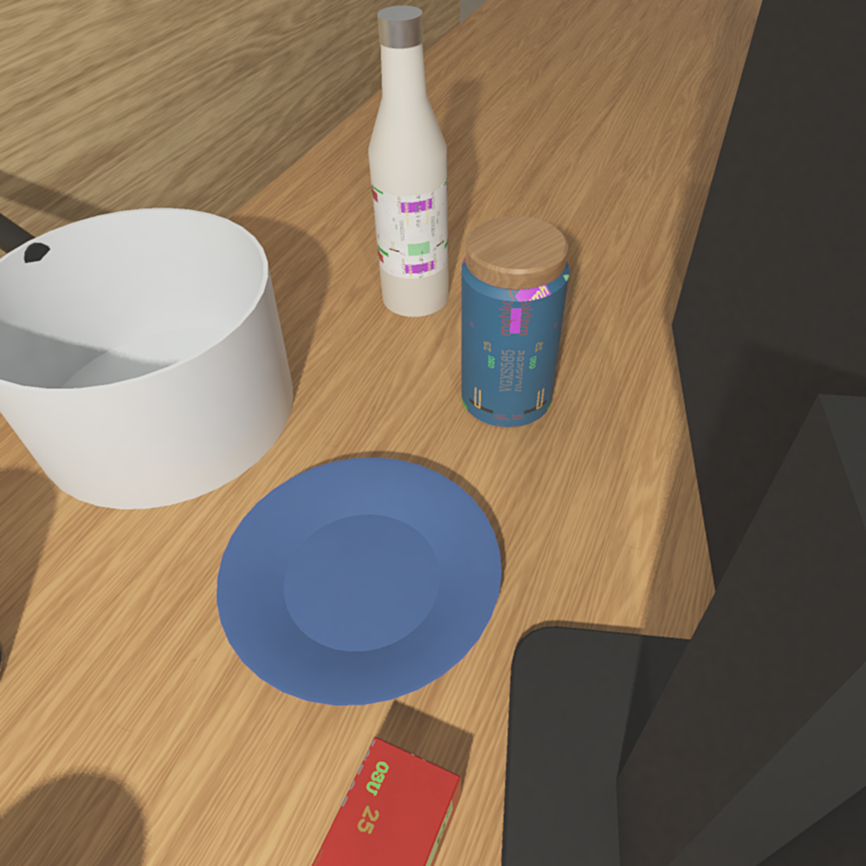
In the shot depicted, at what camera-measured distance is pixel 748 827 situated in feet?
0.670

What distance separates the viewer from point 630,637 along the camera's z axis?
0.404 meters

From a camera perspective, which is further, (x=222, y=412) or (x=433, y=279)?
(x=433, y=279)

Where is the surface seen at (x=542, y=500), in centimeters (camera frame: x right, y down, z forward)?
(7.5, 4.6, 48.4)

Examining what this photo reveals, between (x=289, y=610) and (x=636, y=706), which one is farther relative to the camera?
(x=289, y=610)

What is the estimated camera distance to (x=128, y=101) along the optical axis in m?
0.804

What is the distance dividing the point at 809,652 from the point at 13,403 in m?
0.430

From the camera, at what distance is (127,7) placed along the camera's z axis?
76.8 cm

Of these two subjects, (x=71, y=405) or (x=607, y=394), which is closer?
(x=71, y=405)

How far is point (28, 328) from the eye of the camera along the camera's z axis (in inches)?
20.70

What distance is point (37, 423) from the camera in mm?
429

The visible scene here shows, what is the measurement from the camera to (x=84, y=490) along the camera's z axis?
47.9 cm

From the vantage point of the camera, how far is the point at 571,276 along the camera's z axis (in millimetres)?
656

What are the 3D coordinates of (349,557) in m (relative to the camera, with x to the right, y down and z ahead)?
(-0.053, 0.079, 0.453)

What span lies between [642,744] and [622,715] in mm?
77

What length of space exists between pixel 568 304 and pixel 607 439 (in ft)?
0.530

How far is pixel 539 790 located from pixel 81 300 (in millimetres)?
480
